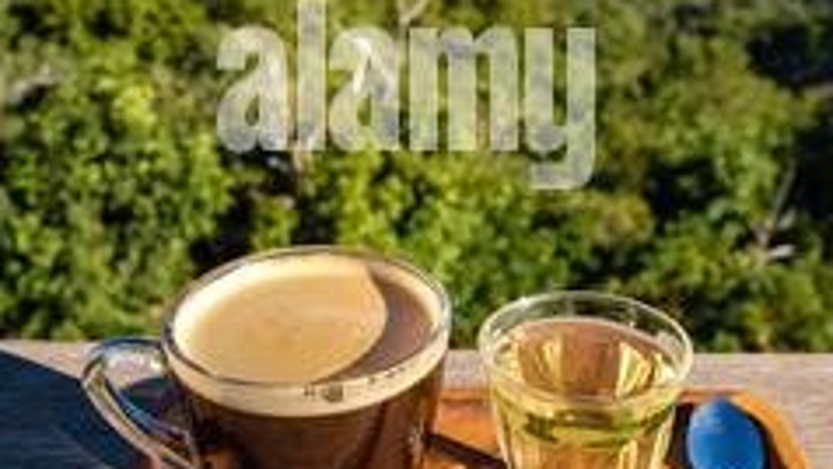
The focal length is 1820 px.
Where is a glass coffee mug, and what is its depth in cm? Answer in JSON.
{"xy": [292, 397], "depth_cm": 55.2}
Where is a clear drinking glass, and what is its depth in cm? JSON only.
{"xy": [582, 414], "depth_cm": 57.7}
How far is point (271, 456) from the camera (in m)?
0.562
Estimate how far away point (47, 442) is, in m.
0.661
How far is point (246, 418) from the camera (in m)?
0.559
